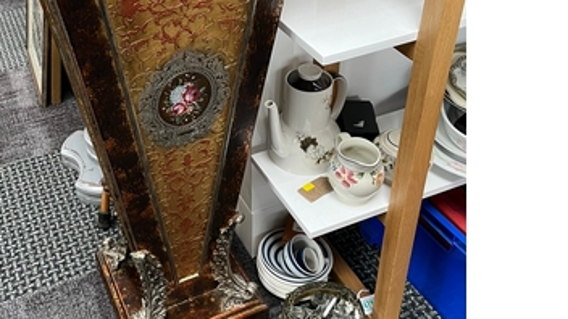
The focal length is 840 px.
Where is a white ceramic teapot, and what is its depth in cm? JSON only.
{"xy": [305, 120], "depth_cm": 164.1}
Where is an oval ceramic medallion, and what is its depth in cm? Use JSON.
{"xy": [184, 99], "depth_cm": 139.1}
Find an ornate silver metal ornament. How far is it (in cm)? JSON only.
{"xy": [225, 271], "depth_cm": 170.5}
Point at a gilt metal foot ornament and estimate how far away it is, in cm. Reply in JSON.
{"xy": [150, 300], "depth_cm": 165.1}
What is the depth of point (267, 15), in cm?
136.6
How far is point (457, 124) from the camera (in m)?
1.658
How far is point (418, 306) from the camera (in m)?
1.766
